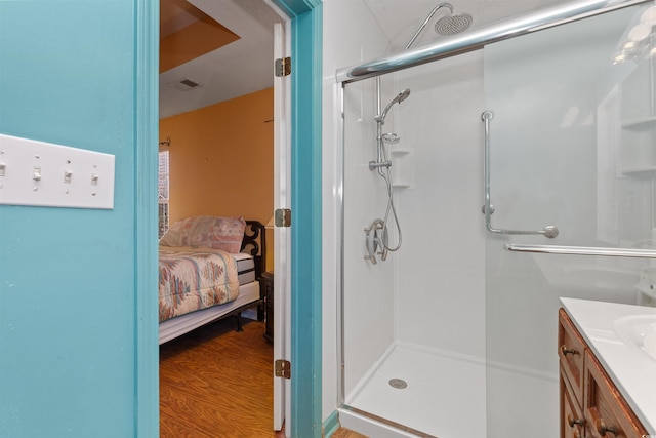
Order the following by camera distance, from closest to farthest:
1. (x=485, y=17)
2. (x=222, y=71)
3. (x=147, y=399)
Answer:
(x=147, y=399)
(x=485, y=17)
(x=222, y=71)

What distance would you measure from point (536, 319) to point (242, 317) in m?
2.71

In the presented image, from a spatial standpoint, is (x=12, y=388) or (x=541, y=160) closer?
(x=12, y=388)

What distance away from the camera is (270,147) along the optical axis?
3381 millimetres

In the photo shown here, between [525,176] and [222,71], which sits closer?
[525,176]

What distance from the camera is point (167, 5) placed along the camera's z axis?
7.34ft

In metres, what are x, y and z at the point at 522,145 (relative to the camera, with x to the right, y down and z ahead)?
(1.00, -0.38, 1.56)

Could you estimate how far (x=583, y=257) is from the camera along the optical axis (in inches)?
55.2

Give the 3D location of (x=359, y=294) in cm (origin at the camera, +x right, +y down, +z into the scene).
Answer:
(19, 47, 189)

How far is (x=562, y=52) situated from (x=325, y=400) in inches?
79.9

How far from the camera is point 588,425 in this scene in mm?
761

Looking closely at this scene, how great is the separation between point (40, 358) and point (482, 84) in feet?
8.59

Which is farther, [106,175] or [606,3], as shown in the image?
[606,3]

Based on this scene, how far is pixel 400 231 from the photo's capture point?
2.41 m

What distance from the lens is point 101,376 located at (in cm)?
68

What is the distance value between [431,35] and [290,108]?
143cm

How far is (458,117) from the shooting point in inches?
89.4

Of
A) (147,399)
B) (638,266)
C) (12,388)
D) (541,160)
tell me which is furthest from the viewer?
(541,160)

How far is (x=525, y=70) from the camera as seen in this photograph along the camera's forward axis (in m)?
1.50

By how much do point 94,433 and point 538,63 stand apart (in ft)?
7.00

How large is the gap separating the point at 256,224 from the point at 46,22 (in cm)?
294

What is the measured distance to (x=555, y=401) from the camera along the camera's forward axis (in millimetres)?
1344

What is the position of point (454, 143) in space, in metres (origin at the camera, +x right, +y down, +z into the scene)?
(0.95, -0.57, 2.29)
